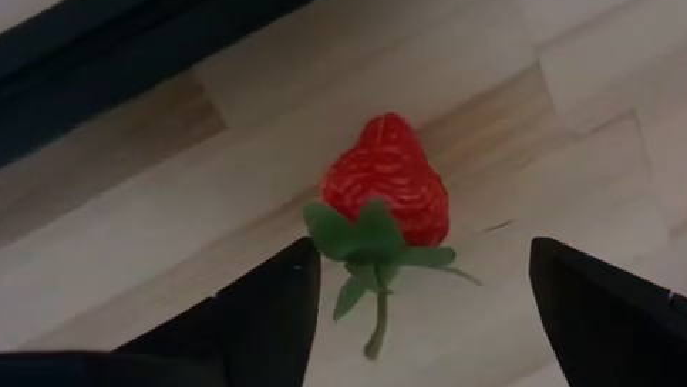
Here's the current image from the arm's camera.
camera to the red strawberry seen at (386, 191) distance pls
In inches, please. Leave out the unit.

3.7

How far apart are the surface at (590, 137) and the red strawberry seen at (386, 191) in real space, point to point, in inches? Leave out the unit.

2.6

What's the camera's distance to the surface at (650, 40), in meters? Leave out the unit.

0.112

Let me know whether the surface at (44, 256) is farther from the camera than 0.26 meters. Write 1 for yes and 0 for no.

0

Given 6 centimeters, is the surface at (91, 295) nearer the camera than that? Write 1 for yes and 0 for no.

0

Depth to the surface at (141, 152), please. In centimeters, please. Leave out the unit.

11.7

